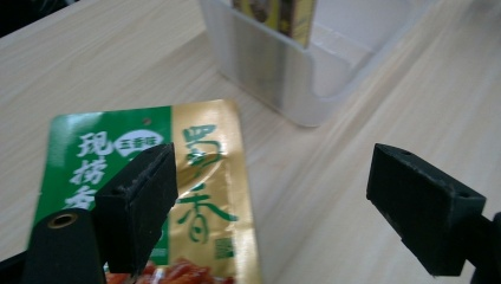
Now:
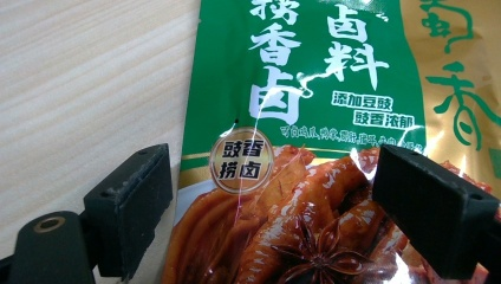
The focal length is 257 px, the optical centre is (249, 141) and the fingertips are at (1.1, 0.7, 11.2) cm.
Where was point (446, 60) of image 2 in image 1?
[193, 183]
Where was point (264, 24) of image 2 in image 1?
[75, 188]
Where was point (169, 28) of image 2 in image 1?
[25, 199]
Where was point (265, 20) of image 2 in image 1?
[77, 185]
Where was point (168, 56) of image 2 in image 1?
[21, 219]
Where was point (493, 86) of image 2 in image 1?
[227, 191]
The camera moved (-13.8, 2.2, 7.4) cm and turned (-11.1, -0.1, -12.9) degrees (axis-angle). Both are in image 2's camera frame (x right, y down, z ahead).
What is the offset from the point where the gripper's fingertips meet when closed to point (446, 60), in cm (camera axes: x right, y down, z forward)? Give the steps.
In image 1: (193, 183)
Lens distortion: small
Corrected for the turn = (193, 183) rotated by (11.1, 0.1, 12.9) degrees = (192, 120)
Disparity in x = 192 - 446 = -254 px
Pixels from centre = 192 - 249 = -57 px
Depth = (focal length * move right - pixels from centre * move ahead) / disparity = (257 * (-13.8) - (-57) * 7.4) / (-254) = (-3546.6 - (-421.8)) / (-254) = -3124.8 / (-254) = 12.3 cm
Right of the camera = (x - centre x) * depth / focal length = (446 - 249) * 12.3 / 257 = 9.4 cm
Down from the camera = (y - centre y) * depth / focal length = (60 - 141) * 12.3 / 257 = -3.9 cm
Offset = (right, down, depth) - fingertips = (9.4, -3.9, 12.3) - (1.1, 0.7, 11.2) = (8.3, -4.6, 1.1) cm
Between the fingers? no
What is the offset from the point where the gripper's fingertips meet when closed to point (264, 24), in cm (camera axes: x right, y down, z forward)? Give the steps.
In image 1: (75, 188)
Lens distortion: small
Corrected for the turn = (75, 188) rotated by (11.1, 0.1, 12.9) degrees = (75, 98)
Disparity in x = 75 - 264 = -189 px
Pixels from centre = 75 - 249 = -174 px
Depth = (focal length * move right - pixels from centre * move ahead) / disparity = (257 * (-13.8) - (-174) * 7.4) / (-189) = (-3546.6 - (-1287.6)) / (-189) = -2259 / (-189) = 12.0 cm
Right of the camera = (x - centre x) * depth / focal length = (264 - 249) * 12.0 / 257 = 0.7 cm
Down from the camera = (y - centre y) * depth / focal length = (24 - 141) * 12.0 / 257 = -5.5 cm
Offset = (right, down, depth) - fingertips = (0.7, -5.5, 12.0) - (1.1, 0.7, 11.2) = (-0.4, -6.2, 0.8) cm
Between the fingers? no
